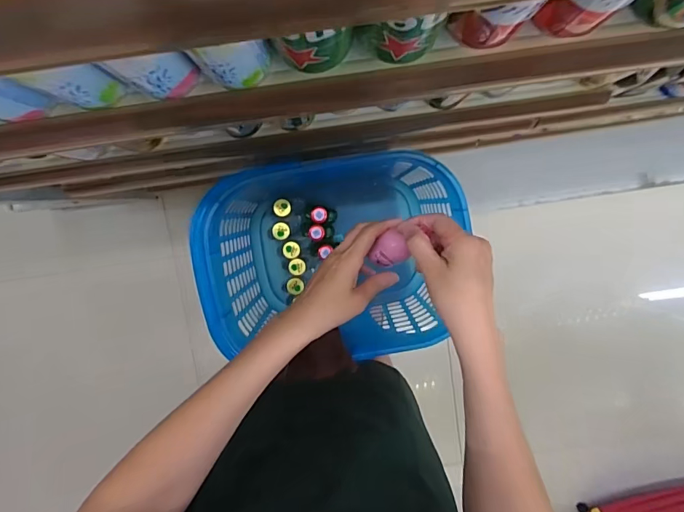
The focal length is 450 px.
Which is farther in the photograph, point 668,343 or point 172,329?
point 172,329

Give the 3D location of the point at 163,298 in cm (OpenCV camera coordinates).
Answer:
(-79.9, 19.0, 201.5)

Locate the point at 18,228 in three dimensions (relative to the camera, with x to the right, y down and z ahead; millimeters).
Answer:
(-1067, -90, 1486)

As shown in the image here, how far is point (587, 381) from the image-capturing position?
1813 millimetres

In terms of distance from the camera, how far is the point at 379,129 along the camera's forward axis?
2.695 feet

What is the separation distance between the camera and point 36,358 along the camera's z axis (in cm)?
169.3

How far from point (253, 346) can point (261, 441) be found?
180 millimetres

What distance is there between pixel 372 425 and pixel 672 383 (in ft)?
4.777

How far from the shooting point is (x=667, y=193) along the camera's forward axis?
1420mm

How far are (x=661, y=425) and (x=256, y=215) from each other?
5.328 feet

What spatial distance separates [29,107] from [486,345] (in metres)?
0.415

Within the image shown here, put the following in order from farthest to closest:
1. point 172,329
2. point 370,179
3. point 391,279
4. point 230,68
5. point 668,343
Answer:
point 172,329 > point 668,343 > point 370,179 > point 391,279 > point 230,68

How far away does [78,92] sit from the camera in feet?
1.038

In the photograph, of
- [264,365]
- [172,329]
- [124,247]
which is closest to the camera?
[264,365]

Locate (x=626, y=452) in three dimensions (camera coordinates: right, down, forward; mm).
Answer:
(1070, 741, 1696)

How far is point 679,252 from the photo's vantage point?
1454 mm

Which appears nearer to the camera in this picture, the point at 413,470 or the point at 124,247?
the point at 413,470

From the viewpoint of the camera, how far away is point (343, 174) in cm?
84.5

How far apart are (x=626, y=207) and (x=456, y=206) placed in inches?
48.43

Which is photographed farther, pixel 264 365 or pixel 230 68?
pixel 264 365

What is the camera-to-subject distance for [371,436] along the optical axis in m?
0.574

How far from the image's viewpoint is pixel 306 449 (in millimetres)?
543

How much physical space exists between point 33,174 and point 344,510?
64.8 cm
